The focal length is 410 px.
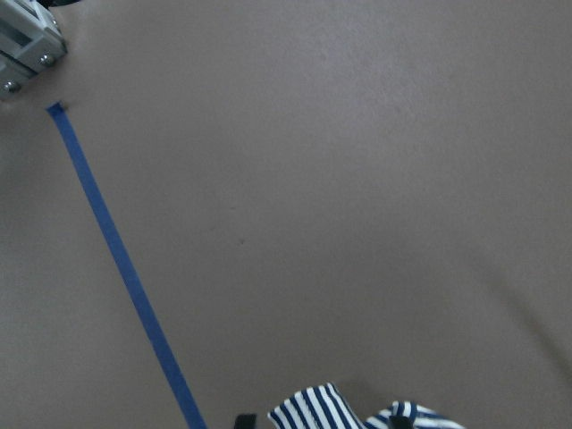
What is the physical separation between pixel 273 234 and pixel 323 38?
0.13m

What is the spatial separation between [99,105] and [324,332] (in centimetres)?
21.4

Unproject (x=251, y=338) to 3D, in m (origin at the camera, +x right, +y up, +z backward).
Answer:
(-0.020, -0.071, -0.235)

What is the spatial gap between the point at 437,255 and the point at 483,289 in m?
0.03

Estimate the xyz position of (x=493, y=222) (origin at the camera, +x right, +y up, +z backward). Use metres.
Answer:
(0.108, -0.005, -0.217)

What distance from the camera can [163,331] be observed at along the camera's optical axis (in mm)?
248

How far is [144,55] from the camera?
0.938 ft

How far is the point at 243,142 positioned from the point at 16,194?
0.17 m

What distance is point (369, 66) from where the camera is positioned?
0.25 meters

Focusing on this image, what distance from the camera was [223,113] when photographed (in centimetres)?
26.5

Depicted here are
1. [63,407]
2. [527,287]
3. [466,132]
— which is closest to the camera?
[527,287]

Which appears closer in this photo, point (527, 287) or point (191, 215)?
point (527, 287)

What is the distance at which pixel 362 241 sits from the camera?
0.23 m

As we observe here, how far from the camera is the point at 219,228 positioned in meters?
0.25

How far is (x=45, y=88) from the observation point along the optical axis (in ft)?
0.98

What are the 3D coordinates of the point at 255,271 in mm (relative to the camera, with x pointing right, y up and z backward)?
(-19, -34, -242)

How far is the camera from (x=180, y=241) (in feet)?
0.84

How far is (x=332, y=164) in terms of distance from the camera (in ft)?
0.80

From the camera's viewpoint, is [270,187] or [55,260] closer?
[270,187]

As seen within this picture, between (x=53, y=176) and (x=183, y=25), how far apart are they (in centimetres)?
13.8

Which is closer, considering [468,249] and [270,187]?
[468,249]

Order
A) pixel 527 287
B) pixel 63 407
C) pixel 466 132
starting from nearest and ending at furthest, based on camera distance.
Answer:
pixel 527 287 < pixel 466 132 < pixel 63 407

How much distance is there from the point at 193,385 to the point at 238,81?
0.615 ft
